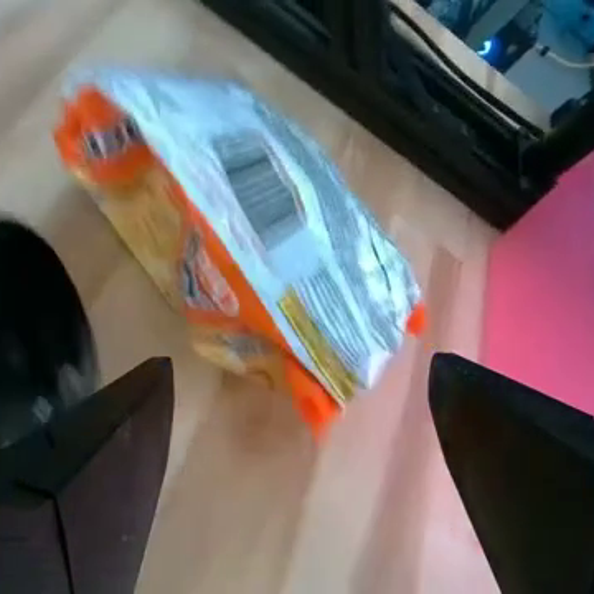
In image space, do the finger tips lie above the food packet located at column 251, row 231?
no

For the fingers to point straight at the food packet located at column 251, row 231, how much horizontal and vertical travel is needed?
left by 1.3 centimeters and up by 2.5 centimeters

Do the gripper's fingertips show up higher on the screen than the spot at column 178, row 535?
yes

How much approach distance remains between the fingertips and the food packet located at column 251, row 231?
2.8 centimeters

